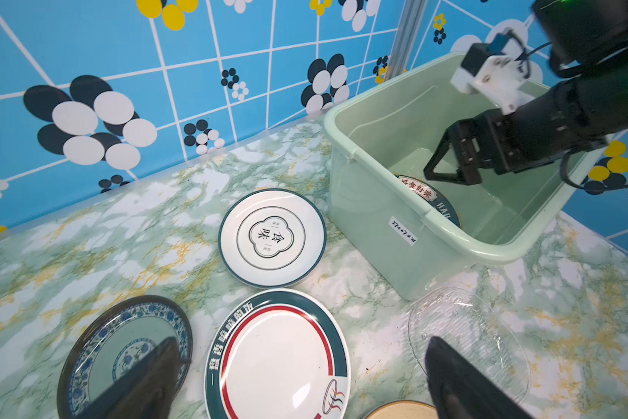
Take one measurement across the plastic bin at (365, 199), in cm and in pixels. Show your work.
Real size: about 25.4 cm
Edge pixels: (358, 95), (510, 263)
Size in pixels = sqrt((510 - 358)^2 + (263 - 95)^2) = 227 px
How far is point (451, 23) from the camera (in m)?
0.59
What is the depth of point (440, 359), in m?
0.09
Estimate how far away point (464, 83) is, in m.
0.31
